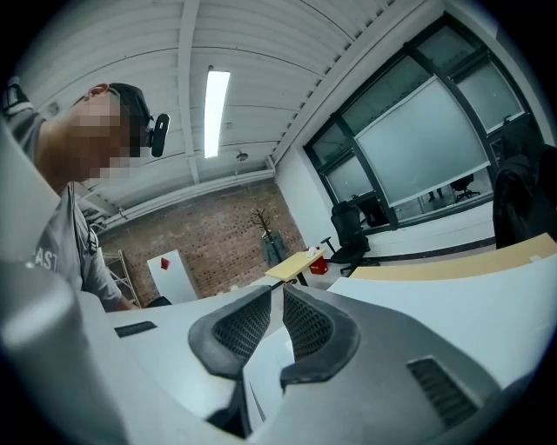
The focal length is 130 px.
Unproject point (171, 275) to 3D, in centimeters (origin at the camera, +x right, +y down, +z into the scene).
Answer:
(-161.8, 83.3, 163.9)

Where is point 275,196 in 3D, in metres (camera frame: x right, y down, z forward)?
(-0.010, -0.661, 3.512)

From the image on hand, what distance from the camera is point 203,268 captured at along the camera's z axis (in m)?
2.378

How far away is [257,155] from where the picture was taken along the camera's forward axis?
291.8 centimetres

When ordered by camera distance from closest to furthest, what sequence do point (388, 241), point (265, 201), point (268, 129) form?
1. point (388, 241)
2. point (268, 129)
3. point (265, 201)

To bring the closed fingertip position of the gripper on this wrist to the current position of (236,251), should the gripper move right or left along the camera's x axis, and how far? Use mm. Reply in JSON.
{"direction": "left", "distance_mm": 846}

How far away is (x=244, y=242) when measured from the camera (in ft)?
9.421

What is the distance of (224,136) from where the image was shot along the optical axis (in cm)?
191.9

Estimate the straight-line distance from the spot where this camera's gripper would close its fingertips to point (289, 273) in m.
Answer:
1.290

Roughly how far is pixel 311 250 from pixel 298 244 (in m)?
1.939

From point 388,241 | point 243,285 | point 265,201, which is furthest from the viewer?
point 265,201

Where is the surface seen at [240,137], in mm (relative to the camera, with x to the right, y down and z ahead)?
(-643, -1533, 2137)

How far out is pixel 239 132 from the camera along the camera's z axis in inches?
78.91

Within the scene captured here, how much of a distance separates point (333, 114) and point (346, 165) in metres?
0.984

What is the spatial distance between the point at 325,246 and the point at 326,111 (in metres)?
2.708

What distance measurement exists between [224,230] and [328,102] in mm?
3105

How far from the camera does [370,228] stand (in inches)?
87.31

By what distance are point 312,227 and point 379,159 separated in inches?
76.64

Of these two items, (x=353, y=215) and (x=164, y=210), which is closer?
(x=353, y=215)

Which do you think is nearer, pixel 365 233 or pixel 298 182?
pixel 365 233

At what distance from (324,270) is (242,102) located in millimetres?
3238

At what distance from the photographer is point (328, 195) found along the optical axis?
8.675 ft

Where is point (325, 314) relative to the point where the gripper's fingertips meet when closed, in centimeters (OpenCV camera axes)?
(3.3, -0.5, -4.9)

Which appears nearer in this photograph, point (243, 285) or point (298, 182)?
point (243, 285)

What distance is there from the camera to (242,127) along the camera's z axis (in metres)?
1.912

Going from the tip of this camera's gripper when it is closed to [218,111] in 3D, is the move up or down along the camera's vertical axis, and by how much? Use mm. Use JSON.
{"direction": "up", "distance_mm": 1236}

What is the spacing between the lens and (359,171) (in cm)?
202.1
